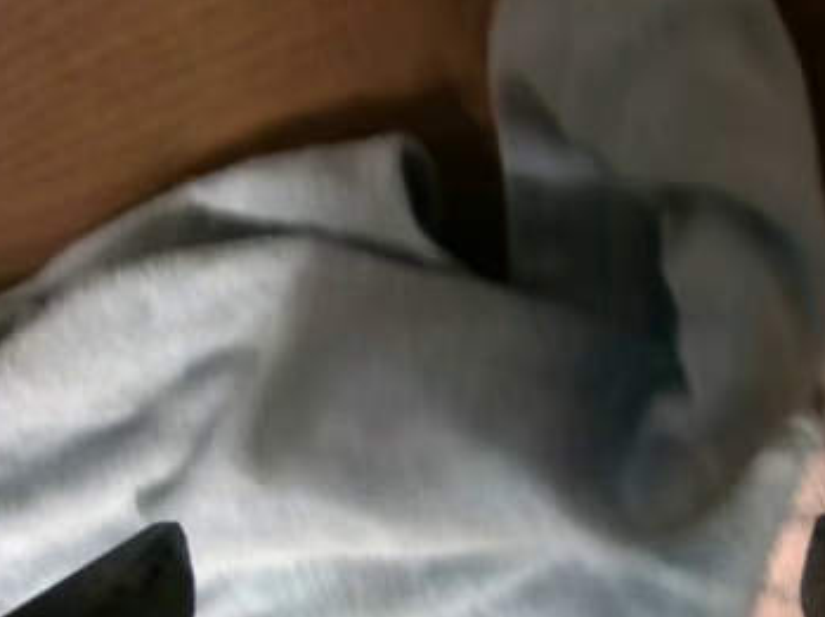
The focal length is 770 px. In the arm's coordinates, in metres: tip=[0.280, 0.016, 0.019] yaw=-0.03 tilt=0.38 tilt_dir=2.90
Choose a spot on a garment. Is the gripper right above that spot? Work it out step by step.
Garment: at (469, 466)
Spot straight below the gripper: (527, 520)
Gap right in the picture ≈ -0.009 m
Gap up in the picture ≈ 0.007 m
Picture right, in the arm's axes = (cos(yaw), sin(yaw)) = (cos(-0.03), sin(-0.03)) = (1.000, -0.030)
Picture up, in the arm's axes = (-sin(yaw), cos(yaw)) = (0.030, 1.000)
Move = gap right * picture right + gap up * picture up = -0.009 * (1.000, -0.030) + 0.007 * (0.030, 1.000) = (-0.009, 0.007) m
Goal = tip + move = (0.280, 0.016) + (-0.009, 0.007) = (0.271, 0.023) m
Length of the move = sqrt((-0.009)^2 + 0.007^2) = 0.011 m
Lined up (within 0.02 m)? 0.011 < 0.02, so yes
